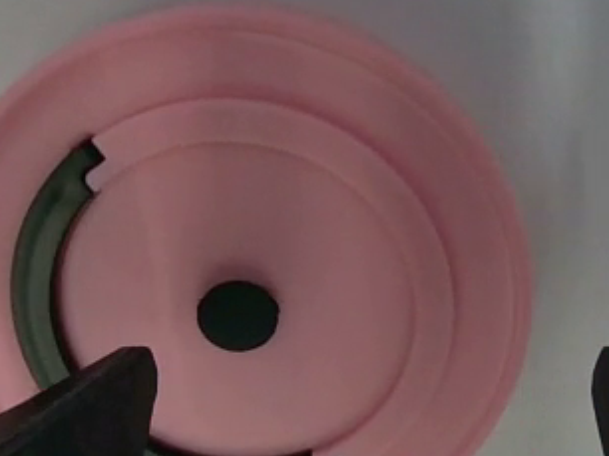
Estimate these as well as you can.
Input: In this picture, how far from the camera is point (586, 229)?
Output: It's 6.7 inches away.
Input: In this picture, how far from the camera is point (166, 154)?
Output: It's 6.0 inches away.
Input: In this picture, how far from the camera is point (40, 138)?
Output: It's 6.0 inches away.
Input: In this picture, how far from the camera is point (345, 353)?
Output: It's 6.4 inches away.
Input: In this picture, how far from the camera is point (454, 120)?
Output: It's 5.7 inches away.
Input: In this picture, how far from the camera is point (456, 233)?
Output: It's 6.0 inches away.
